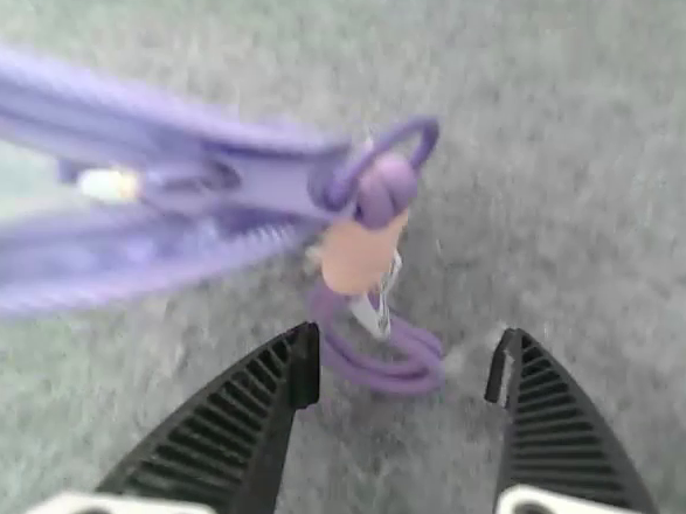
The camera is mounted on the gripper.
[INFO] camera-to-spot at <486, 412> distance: 19.2cm
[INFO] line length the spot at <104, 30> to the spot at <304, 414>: 29.9cm
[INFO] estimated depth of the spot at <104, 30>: 36.0cm
